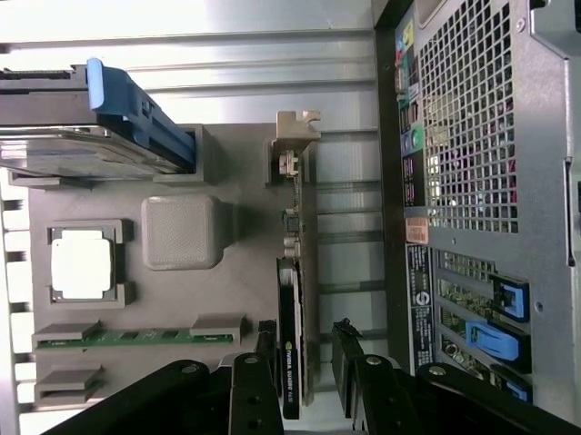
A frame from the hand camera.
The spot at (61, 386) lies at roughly 0.247 m from the camera.
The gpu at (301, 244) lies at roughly 0.202 m from the camera.
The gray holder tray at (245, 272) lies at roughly 0.277 m from the camera.
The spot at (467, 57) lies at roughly 0.174 m from the camera.
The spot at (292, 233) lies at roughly 0.205 m from the camera.
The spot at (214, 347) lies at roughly 0.271 m from the camera.
